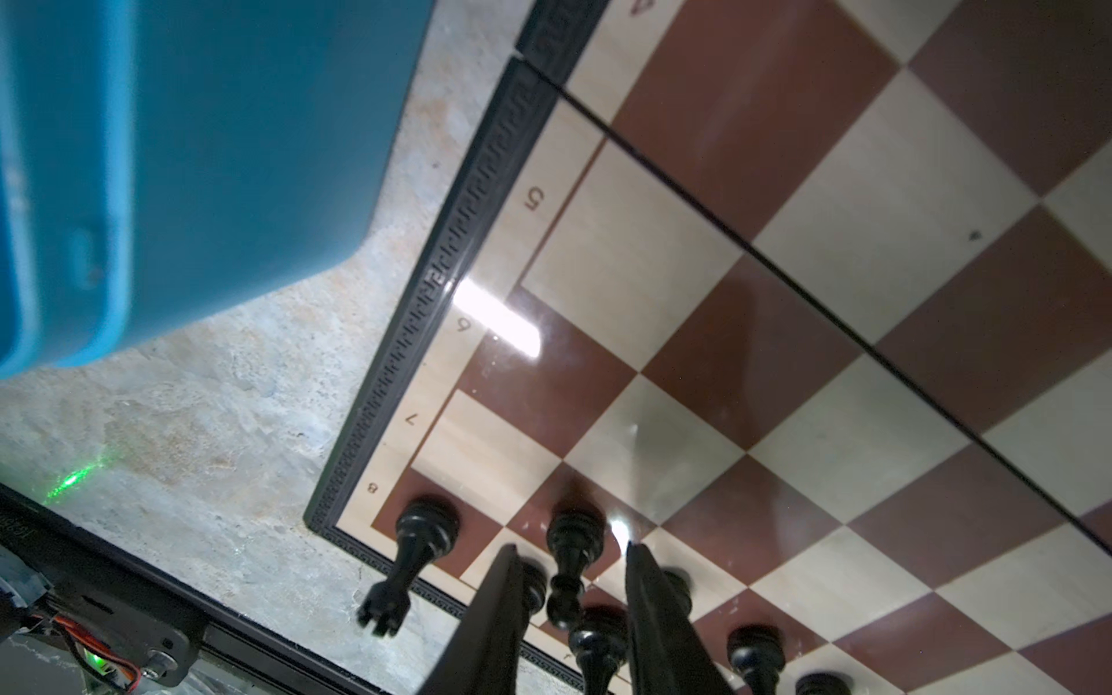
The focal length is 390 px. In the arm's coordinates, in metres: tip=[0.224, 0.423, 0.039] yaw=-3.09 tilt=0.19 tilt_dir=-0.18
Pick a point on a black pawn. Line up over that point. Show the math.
Black pawn: pixel (568, 566)
Where the gripper would land: (567, 566)
Offset right in the picture ≈ -0.001 m
Offset up in the picture ≈ -0.005 m
Picture right, in the arm's axes = (cos(yaw), sin(yaw)) = (cos(-3.09), sin(-3.09)) = (-0.999, -0.052)
Picture up, in the arm's axes = (-sin(yaw), cos(yaw)) = (0.052, -0.999)
Move = offset right × picture right + offset up × picture up = -0.001 × (-0.999, -0.052) + (-0.005) × (0.052, -0.999) = (0.001, 0.005) m
Target = tip + move = (0.224, 0.423) + (0.001, 0.005) = (0.225, 0.428) m
Length of the move = √(0.001² + 0.005²) = 0.005 m
Lined up already (within 0.02 m)? 0.005 < 0.02, so yes
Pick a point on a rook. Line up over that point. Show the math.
Rook: pixel (421, 539)
Where the gripper would land: (567, 566)
Offset right in the picture ≈ -0.041 m
Offset up in the picture ≈ -0.005 m, ignoring height (the point only appears above the landing spot because of the viewpoint)
Picture right, in the arm's axes = (cos(yaw), sin(yaw)) = (cos(-3.09), sin(-3.09)) = (-0.999, -0.052)
Picture up, in the arm's axes = (-sin(yaw), cos(yaw)) = (0.052, -0.999)
Move = offset right × picture right + offset up × picture up = -0.041 × (-0.999, -0.052) + (-0.005) × (0.052, -0.999) = (0.041, 0.007) m
Target = tip + move = (0.224, 0.423) + (0.041, 0.007) = (0.265, 0.430) m
Length of the move = √(0.041² + 0.007²) = 0.042 m
Lined up already (within 0.02 m)? 0.042 ≥ 0.02, so no
